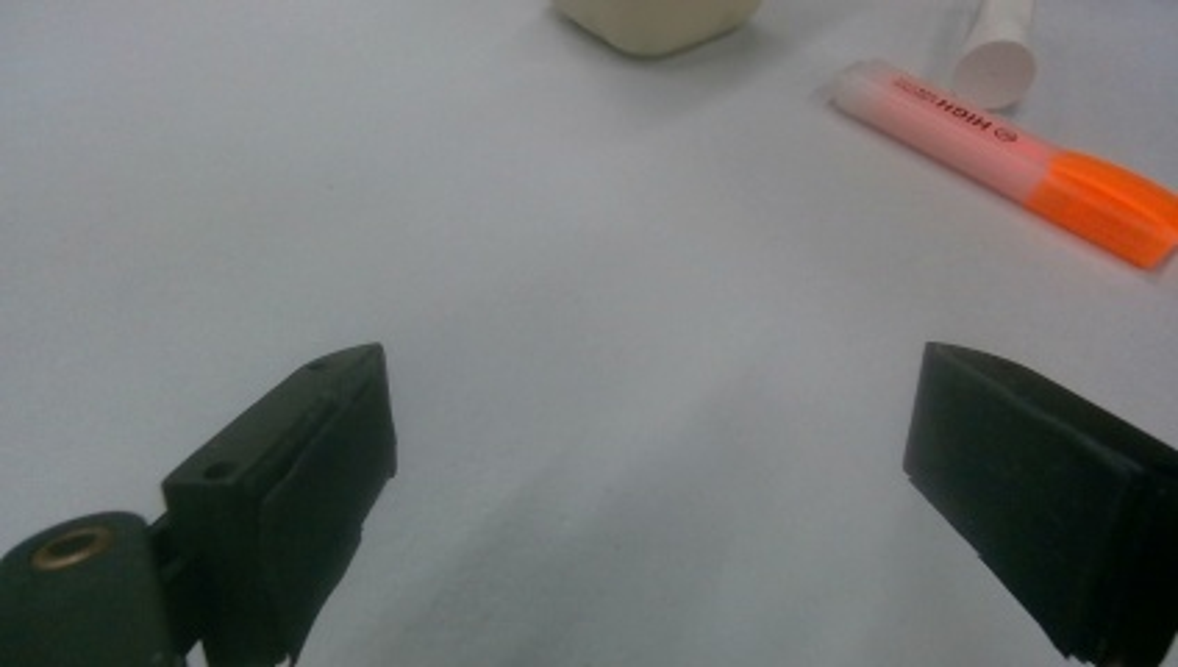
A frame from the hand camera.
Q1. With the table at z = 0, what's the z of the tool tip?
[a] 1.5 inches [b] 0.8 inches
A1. a

